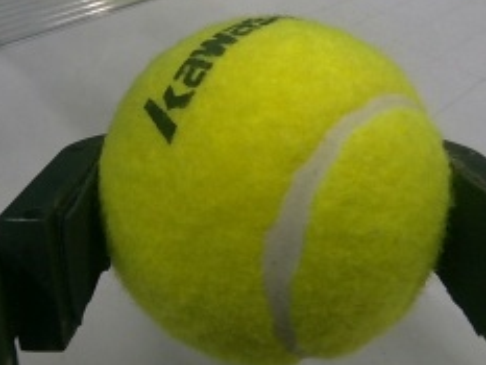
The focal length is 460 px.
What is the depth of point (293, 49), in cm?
6.0
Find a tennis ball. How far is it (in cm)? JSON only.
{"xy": [274, 165], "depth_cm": 5.3}
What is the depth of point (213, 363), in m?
0.136
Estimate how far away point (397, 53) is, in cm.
27.8
